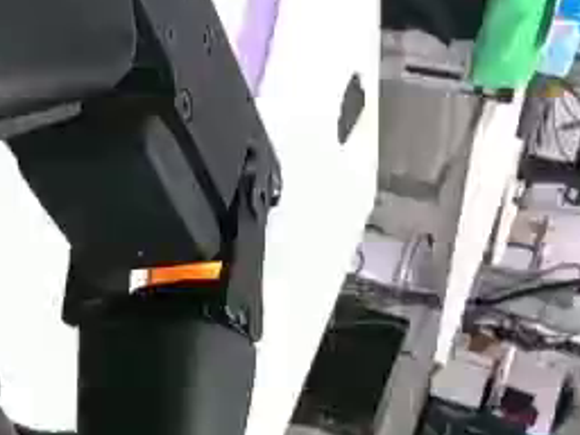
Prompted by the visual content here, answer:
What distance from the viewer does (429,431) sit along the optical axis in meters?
5.149

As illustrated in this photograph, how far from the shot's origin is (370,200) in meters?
0.895

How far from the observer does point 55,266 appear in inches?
13.01

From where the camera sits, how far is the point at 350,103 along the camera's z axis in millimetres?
728

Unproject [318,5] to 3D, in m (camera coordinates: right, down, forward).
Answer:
(0.015, -0.131, 0.585)

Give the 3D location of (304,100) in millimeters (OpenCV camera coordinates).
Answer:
(8, -75, 600)

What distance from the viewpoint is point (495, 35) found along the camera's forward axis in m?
1.033

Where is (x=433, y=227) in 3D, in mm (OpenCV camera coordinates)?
(218, 19, 1445)

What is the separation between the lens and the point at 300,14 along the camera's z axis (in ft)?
1.814

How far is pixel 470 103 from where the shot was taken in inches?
48.90

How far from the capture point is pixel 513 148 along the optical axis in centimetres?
161.7

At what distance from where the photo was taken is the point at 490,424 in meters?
5.076
